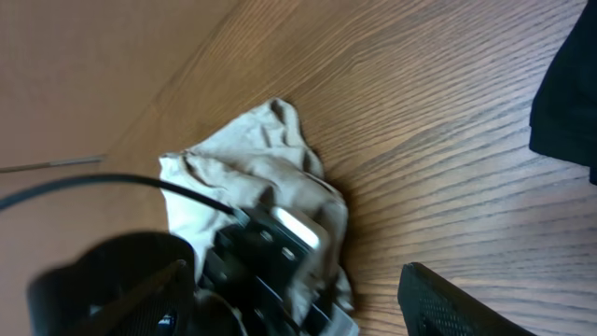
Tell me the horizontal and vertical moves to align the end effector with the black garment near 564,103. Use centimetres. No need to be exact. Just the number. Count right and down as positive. [16, -3]
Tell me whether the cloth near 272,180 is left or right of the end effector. left
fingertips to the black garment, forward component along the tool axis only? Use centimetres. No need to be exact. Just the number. 10
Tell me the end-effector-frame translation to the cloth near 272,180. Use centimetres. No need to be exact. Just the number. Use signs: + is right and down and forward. [-2, 7, 20]
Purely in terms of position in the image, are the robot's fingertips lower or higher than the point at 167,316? higher
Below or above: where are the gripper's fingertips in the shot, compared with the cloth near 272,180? below
